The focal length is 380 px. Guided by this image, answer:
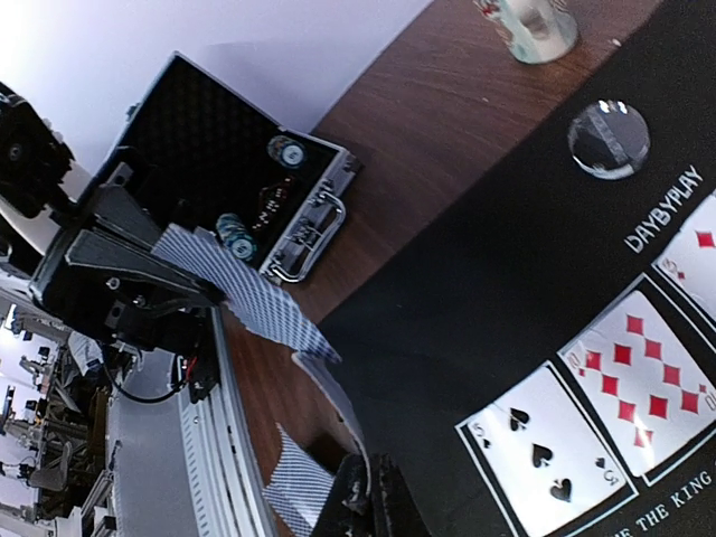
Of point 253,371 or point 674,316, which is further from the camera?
point 253,371

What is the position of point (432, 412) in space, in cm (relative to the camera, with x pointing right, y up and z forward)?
(4.6, -9.6, 23.5)

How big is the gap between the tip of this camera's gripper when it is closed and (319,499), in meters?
0.200

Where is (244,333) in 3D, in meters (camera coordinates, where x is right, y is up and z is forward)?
(-0.145, -0.083, 0.444)

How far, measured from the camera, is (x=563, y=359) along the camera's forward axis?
0.193 meters

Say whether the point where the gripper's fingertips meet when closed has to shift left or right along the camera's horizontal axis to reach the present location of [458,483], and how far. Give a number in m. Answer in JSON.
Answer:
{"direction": "right", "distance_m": 0.056}

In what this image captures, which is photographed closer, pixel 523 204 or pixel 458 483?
pixel 458 483

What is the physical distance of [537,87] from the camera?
291mm

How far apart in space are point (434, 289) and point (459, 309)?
2.8 cm

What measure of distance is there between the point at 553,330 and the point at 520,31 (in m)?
0.254

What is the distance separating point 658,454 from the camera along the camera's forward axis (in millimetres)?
133

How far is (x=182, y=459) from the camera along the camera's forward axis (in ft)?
1.407

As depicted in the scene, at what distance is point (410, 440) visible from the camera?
235 mm

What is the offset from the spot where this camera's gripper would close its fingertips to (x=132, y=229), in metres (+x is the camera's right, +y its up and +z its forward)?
(-0.105, 0.071, 0.057)

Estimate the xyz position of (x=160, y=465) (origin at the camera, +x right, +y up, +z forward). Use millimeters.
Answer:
(-310, -306, 469)

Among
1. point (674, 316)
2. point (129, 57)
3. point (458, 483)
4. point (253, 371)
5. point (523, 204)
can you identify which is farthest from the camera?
point (129, 57)

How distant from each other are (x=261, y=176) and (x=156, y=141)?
168mm

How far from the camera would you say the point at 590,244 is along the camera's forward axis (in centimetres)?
20.9

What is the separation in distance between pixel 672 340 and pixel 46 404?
3.920 metres

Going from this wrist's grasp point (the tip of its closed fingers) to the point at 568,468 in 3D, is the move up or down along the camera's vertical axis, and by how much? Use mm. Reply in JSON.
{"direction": "down", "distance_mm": 54}

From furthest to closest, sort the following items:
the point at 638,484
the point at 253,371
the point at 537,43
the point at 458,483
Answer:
the point at 253,371
the point at 537,43
the point at 458,483
the point at 638,484

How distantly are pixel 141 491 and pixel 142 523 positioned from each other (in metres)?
0.056

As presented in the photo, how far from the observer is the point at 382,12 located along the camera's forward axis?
550 mm

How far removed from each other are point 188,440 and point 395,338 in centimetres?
35.2

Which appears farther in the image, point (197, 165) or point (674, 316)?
point (197, 165)

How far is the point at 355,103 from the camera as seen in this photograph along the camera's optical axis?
50.3 cm

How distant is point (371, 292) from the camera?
31.4 cm
